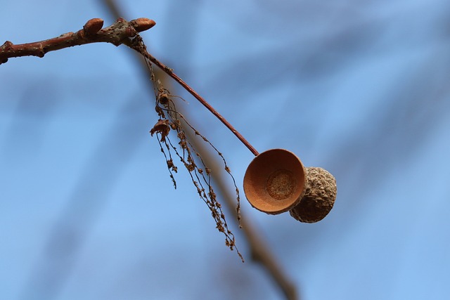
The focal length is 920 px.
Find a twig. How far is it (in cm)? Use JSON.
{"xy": [196, 96], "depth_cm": 21.6}
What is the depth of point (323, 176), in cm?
25.2
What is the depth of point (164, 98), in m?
0.223
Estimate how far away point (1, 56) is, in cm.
20.3
